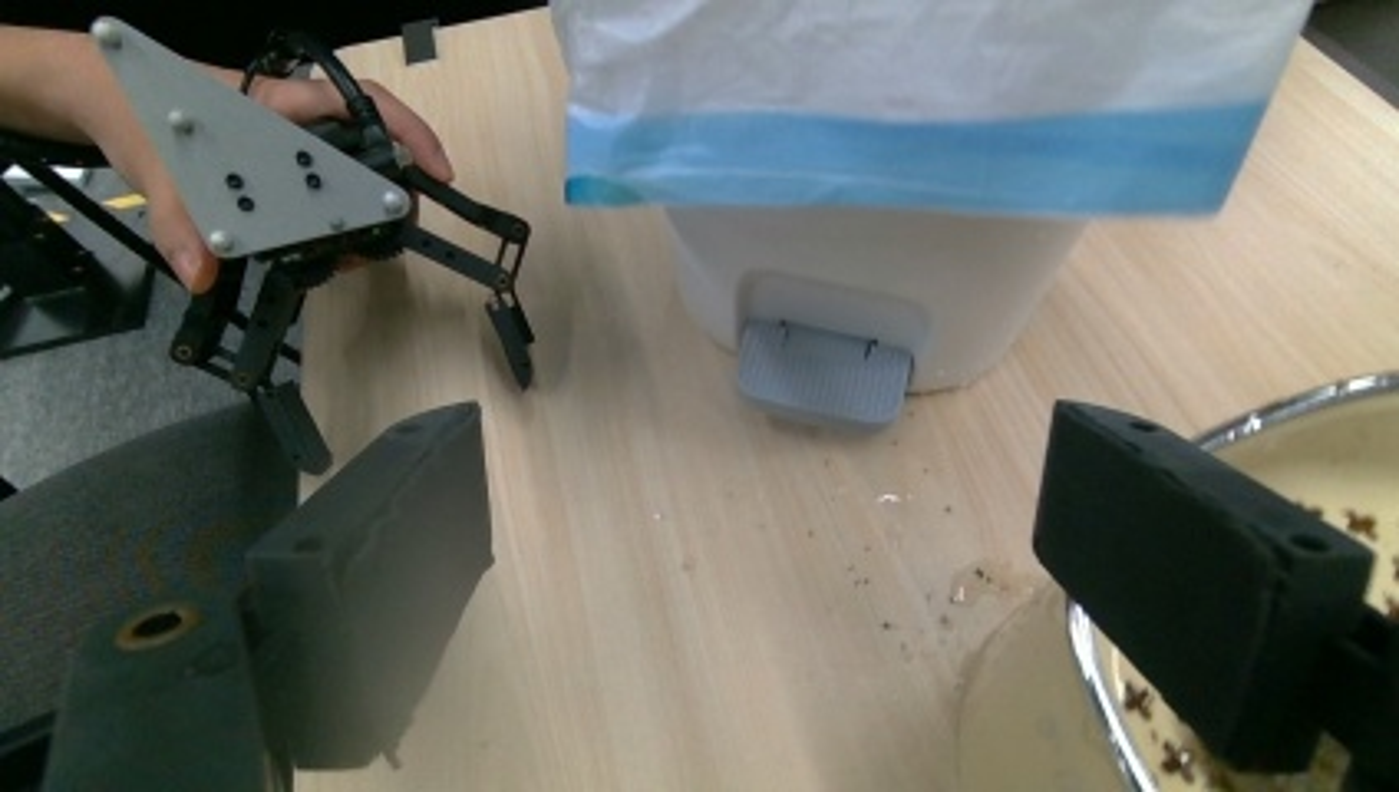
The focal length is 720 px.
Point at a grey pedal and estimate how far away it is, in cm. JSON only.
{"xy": [826, 374], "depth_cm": 28.9}
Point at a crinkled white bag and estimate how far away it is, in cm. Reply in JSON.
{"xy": [922, 84], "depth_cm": 14.2}
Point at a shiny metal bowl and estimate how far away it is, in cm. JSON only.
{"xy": [1304, 430], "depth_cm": 16.4}
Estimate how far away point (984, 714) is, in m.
0.22
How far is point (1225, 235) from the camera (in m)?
0.36
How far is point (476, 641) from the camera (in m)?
0.27
